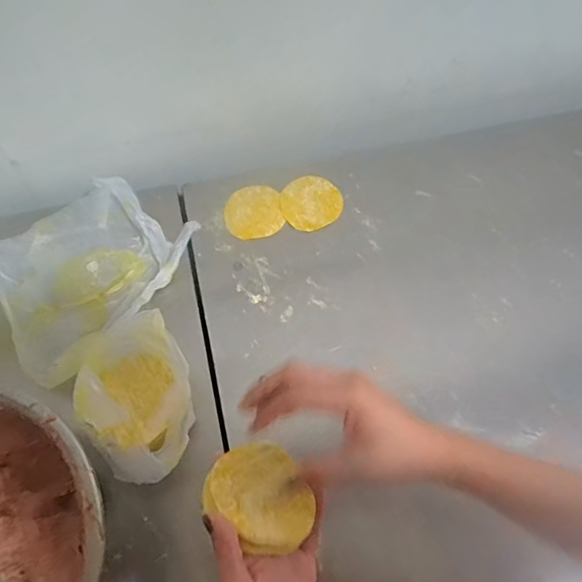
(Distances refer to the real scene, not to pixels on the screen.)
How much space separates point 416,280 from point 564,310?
0.17 m

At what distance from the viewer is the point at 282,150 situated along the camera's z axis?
731mm

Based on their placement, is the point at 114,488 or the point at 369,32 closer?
the point at 114,488

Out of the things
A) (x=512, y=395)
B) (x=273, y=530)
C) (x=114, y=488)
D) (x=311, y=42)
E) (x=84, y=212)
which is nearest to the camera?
(x=273, y=530)

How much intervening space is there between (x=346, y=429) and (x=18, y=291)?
1.442 ft

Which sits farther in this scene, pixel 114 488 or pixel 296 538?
pixel 114 488

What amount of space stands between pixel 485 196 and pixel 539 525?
41.7 cm

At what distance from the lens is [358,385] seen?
331mm

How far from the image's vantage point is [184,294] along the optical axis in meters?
0.58

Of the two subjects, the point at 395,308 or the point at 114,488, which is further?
the point at 395,308

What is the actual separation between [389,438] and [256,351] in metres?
0.25

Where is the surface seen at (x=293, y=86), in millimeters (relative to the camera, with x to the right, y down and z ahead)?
(4, -292, 694)

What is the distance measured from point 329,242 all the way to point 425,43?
28.0 centimetres

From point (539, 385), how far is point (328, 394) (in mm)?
318

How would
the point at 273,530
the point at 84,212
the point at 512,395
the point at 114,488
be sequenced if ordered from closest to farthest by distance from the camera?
the point at 273,530, the point at 114,488, the point at 512,395, the point at 84,212

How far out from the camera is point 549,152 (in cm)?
66.3

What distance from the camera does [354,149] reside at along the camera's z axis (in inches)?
27.83

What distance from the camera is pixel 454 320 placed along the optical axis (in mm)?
565

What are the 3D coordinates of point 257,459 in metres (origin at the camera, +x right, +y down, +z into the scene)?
(-0.027, 0.133, 0.383)

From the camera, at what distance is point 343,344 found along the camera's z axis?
0.55 meters

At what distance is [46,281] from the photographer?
57.8 centimetres

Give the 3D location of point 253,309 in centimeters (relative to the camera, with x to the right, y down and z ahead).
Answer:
(-4.4, 2.2, 56.6)

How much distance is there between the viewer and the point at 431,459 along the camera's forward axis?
312 mm
